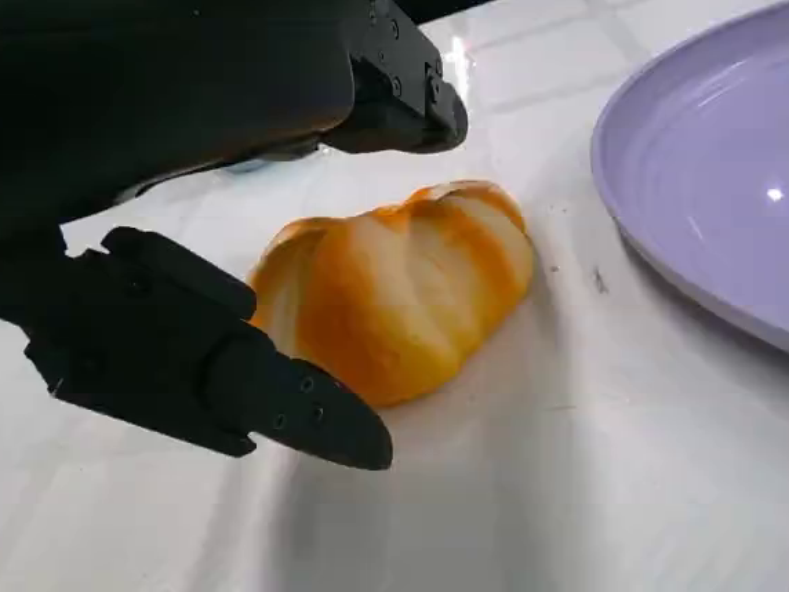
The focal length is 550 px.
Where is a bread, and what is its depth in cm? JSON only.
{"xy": [391, 296], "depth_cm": 15.7}
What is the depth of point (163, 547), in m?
0.171
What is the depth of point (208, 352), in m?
0.096
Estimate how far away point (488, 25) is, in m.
0.399
